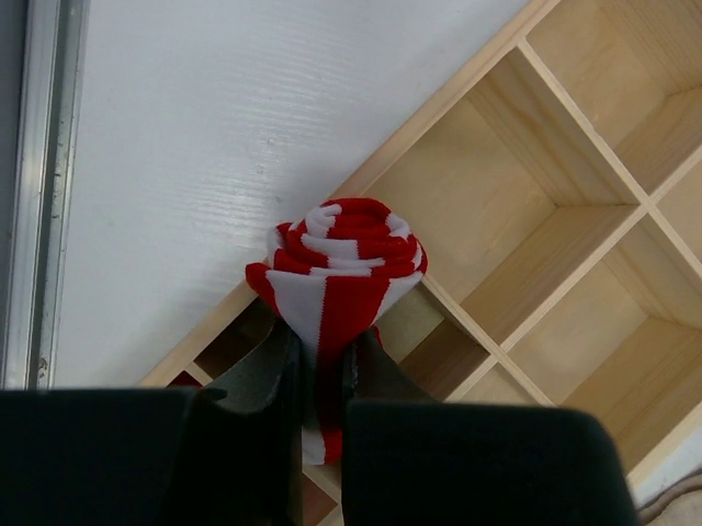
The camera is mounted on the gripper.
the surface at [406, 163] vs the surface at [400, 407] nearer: The surface at [400, 407].
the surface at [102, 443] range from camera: 3.2cm.
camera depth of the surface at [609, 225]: 16.3cm.
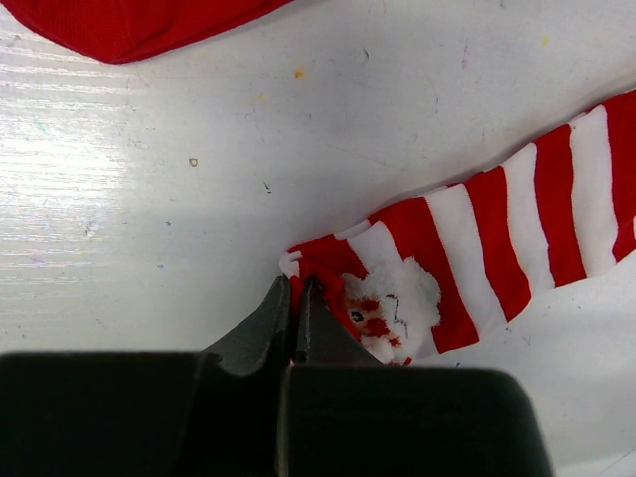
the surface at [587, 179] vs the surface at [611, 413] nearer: The surface at [587, 179].
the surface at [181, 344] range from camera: 15.6cm.
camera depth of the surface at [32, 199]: 11.7cm.
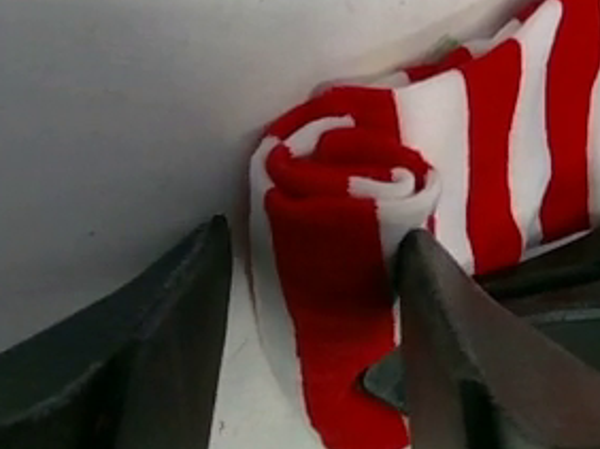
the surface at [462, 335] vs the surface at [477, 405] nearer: The surface at [477, 405].
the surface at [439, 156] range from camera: 16.5cm.
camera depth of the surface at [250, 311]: 17.3cm.
